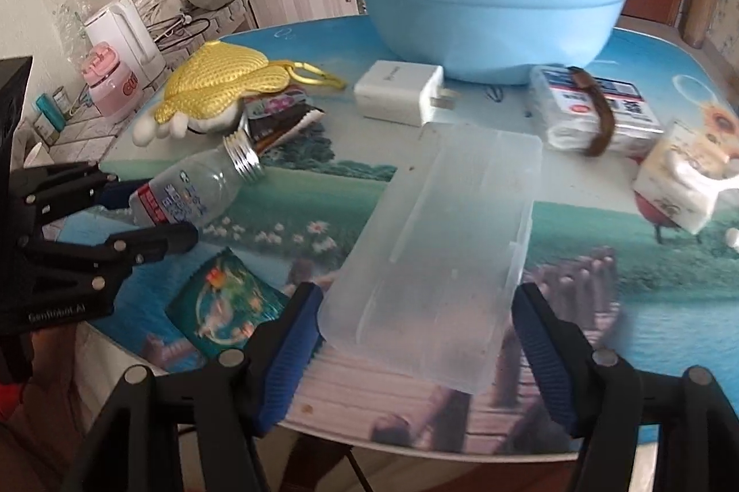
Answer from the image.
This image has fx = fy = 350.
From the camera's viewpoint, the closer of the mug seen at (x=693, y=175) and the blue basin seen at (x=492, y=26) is the mug.
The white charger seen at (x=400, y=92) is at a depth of 19.7 cm.
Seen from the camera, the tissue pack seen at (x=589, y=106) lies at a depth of 16.9 cm.
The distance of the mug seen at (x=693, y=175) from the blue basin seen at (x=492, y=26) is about 13.4 cm.
